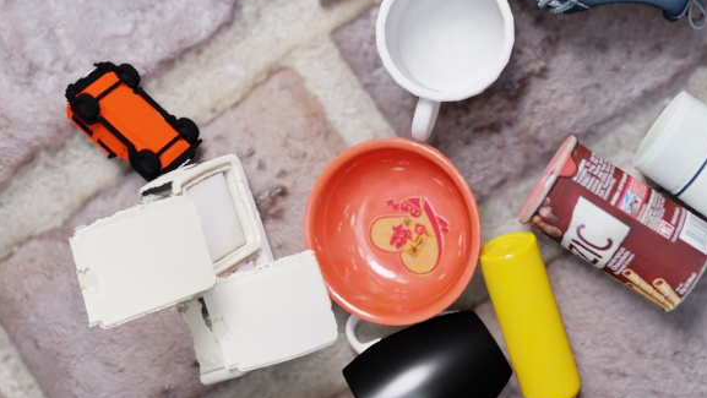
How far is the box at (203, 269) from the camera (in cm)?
72.8
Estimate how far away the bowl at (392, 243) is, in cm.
79.7
